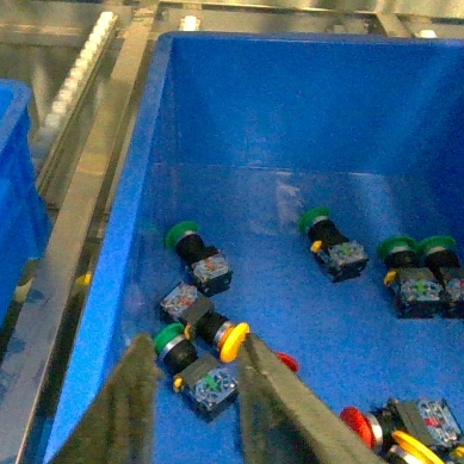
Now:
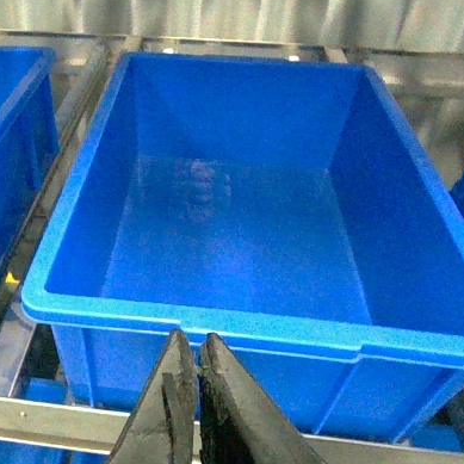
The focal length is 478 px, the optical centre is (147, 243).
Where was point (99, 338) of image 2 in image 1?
hidden
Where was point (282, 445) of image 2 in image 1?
on the gripper
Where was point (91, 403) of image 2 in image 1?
out of view
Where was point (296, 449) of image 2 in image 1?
on the gripper
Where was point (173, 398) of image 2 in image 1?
on the gripper
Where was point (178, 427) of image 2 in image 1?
on the gripper
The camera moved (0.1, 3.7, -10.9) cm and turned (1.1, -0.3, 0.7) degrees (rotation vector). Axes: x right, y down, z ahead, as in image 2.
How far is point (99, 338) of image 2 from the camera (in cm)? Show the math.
Match in image 1: hidden, so can't triangulate
Depth ≈ 36.1 cm
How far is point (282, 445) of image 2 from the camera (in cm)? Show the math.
Match in image 1: it moves with the camera, so can't triangulate
Depth ≈ 6.8 cm
